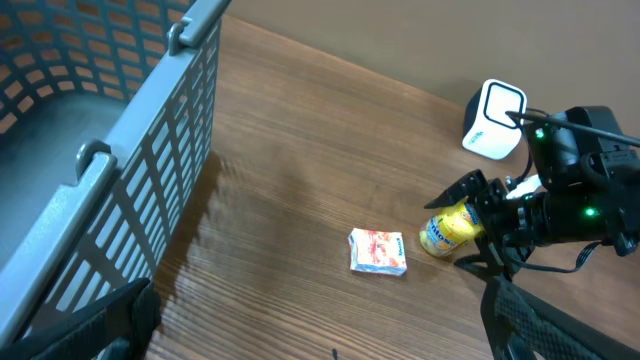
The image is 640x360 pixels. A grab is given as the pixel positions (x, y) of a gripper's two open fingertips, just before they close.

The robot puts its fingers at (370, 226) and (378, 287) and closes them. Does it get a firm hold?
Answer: Yes

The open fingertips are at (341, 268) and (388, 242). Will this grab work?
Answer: No

